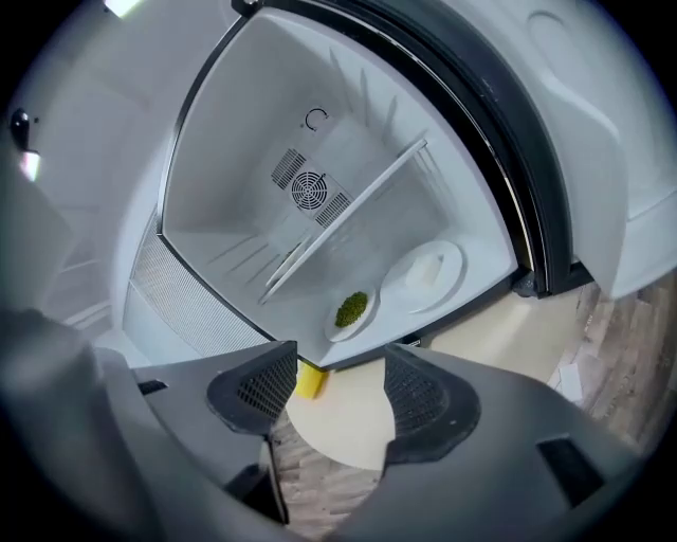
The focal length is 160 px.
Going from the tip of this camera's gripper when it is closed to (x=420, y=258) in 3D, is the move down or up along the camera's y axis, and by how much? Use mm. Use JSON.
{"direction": "up", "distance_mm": 70}

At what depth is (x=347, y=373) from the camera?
0.30 metres

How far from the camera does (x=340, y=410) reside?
0.24 meters

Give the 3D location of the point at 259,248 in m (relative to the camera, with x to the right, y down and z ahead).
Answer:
(-0.201, -0.049, 0.372)

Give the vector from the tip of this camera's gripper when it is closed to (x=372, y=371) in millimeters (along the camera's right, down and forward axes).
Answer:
(67, 137, 155)

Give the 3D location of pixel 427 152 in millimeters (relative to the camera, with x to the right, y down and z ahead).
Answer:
(97, -127, 141)

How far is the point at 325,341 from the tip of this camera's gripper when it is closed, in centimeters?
25.4

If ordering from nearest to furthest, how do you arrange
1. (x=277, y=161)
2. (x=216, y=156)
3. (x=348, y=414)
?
(x=216, y=156), (x=348, y=414), (x=277, y=161)

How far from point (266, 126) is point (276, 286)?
30.2 centimetres

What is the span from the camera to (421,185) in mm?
266

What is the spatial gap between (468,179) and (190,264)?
41.4 centimetres

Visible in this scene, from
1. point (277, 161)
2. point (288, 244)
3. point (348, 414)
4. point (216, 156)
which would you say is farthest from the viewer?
point (288, 244)

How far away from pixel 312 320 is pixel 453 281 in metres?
0.29

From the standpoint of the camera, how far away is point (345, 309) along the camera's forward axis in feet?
1.17

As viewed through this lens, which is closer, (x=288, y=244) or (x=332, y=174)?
(x=332, y=174)

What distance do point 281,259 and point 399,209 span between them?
311mm

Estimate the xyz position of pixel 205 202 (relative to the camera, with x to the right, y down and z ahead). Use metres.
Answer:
(-0.267, -0.130, 0.249)

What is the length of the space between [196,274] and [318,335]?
0.920ft

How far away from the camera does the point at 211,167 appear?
201mm

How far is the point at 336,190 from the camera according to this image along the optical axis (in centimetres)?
32.2

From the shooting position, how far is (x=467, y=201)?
0.15 metres

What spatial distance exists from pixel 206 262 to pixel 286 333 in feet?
0.69

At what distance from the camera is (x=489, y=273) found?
0.517ft

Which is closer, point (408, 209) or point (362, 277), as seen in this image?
point (408, 209)

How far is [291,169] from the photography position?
31.3cm

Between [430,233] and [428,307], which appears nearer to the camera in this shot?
[428,307]

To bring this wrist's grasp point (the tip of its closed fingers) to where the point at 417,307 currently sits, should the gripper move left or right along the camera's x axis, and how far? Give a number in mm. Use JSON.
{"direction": "right", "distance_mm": 120}
